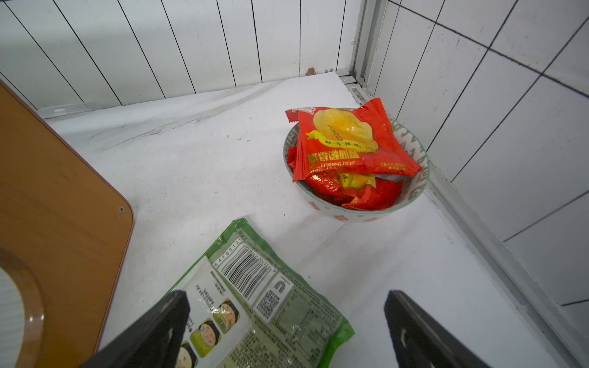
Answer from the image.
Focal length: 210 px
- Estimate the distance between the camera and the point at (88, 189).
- About 7 inches
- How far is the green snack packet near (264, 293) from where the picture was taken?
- About 6 inches
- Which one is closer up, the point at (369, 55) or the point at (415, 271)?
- The point at (415, 271)
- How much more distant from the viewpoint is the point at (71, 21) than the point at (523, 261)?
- About 3 inches
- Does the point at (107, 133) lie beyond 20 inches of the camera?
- No
